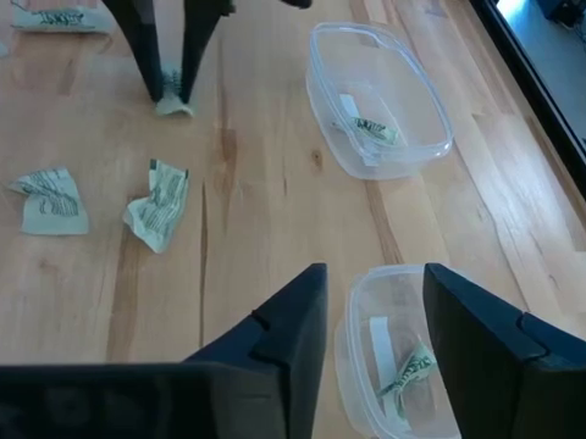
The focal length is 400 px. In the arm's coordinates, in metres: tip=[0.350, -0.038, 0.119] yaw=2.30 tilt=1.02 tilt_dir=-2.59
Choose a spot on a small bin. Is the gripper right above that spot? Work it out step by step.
Small bin: at (369, 85)
Spot straight below the gripper: (298, 392)
Offset right in the image ~ 0.045 m
Offset up in the image ~ 0.276 m
Image right, in the arm's axes = (cos(yaw), sin(yaw)) = (cos(2.30), sin(2.30)) = (-0.666, 0.746)
Image up, in the arm's axes = (-sin(yaw), cos(yaw)) = (-0.746, -0.666)
Move = offset right * image right + offset up * image up = 0.045 * (-0.666, 0.746) + 0.276 * (-0.746, -0.666) = (-0.236, -0.150) m
Goal = tip + move = (0.350, -0.038) + (-0.236, -0.150) = (0.114, -0.188) m
Distance to move = sqrt((-0.236)**2 + (-0.150)**2) = 0.280 m
Lined up (within 0.02 m)? 0.280 >= 0.02, so no
